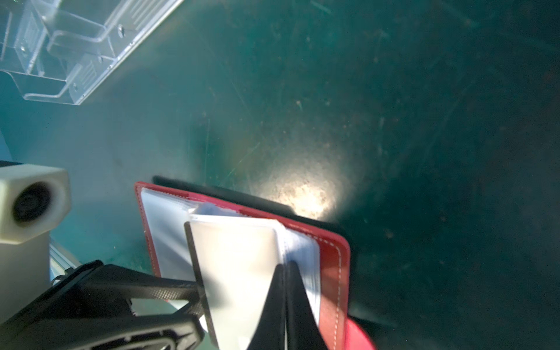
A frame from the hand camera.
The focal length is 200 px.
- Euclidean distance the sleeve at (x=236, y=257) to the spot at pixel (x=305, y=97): 9 cm
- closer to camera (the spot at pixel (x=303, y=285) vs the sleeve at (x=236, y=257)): the spot at pixel (x=303, y=285)
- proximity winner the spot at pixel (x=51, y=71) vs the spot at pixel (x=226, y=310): the spot at pixel (x=226, y=310)
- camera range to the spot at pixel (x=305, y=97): 8 cm
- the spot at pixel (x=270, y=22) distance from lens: 8 cm
